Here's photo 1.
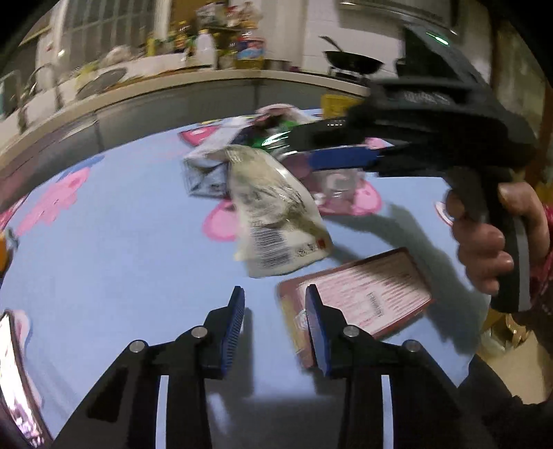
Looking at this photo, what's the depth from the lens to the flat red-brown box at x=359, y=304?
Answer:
5.0 inches
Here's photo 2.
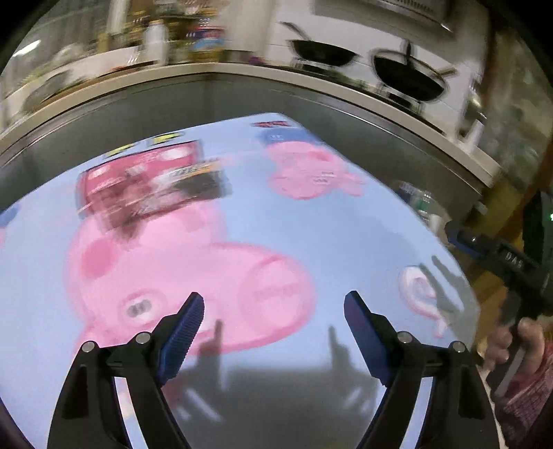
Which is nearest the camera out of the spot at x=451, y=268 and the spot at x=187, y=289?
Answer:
The spot at x=187, y=289
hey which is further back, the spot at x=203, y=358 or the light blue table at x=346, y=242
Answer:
The light blue table at x=346, y=242
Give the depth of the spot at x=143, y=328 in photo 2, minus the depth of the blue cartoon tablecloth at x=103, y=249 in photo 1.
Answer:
-1.0 inches
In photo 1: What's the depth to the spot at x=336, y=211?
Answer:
8.8 inches
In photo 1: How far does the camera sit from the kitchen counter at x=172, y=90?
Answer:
21.6 inches
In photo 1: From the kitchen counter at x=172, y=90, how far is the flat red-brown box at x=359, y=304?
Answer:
31.9 inches
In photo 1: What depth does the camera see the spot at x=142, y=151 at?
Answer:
11.7 inches
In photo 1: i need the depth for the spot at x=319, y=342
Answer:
3.1 inches
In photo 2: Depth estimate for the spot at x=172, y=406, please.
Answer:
3.9 inches
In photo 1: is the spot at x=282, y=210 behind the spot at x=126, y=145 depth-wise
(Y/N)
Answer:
N
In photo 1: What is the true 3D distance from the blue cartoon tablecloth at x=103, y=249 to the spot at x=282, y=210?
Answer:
6.8 inches
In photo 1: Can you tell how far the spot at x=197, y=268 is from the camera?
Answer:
6.2 inches
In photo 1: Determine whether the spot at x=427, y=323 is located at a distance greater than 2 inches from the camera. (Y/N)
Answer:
Y
